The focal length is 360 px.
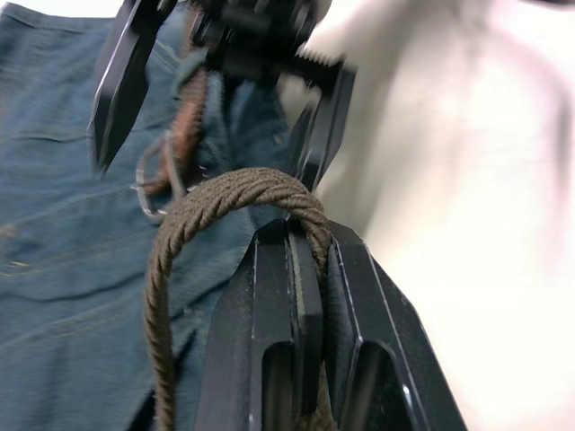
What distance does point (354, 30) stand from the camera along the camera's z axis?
0.779 ft

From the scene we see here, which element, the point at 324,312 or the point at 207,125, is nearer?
the point at 324,312

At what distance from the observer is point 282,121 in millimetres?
211

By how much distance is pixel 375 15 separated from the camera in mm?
238

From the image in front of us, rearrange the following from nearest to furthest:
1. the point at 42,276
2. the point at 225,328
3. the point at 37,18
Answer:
the point at 225,328 → the point at 42,276 → the point at 37,18

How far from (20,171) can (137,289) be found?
0.15 m

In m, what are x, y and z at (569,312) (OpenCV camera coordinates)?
(0.104, 0.036, 0.127)

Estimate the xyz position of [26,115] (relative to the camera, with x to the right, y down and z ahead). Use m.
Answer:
(-0.220, -0.084, 0.295)

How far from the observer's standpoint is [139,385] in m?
0.16

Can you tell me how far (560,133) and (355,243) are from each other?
0.15 meters

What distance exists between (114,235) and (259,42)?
0.445 ft

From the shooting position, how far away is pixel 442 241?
154 millimetres

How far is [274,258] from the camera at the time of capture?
0.07 meters

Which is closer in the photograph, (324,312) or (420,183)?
(324,312)

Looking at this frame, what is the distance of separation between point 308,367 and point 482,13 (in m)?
0.24

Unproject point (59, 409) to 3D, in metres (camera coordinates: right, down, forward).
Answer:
(-0.103, 0.090, 0.160)

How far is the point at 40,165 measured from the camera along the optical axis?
0.25 m

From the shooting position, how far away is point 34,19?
0.36m

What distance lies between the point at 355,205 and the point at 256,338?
12.8 cm

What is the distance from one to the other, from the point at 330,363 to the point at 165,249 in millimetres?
40

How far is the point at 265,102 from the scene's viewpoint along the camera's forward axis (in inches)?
8.58

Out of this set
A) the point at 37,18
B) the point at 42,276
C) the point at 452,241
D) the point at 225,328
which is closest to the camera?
the point at 225,328

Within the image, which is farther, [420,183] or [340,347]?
[420,183]
